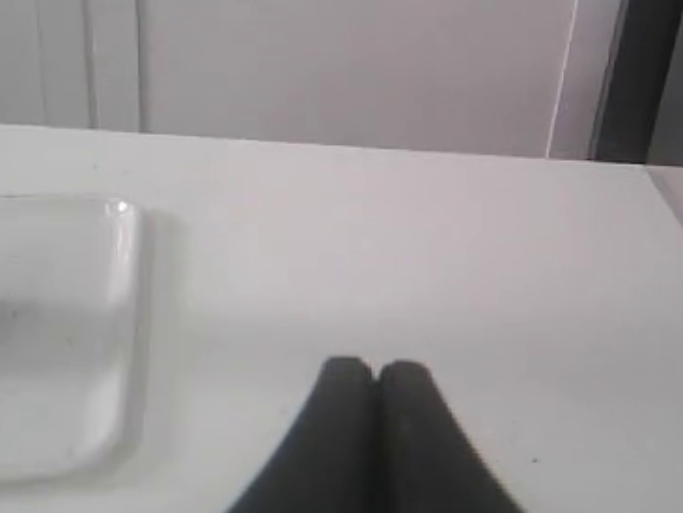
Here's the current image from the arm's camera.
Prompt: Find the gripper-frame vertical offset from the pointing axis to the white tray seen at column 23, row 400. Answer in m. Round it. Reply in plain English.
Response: It's 0.20 m down in the gripper's frame.

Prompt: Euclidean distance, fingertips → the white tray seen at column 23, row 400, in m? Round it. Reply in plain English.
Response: Looks like 0.40 m.

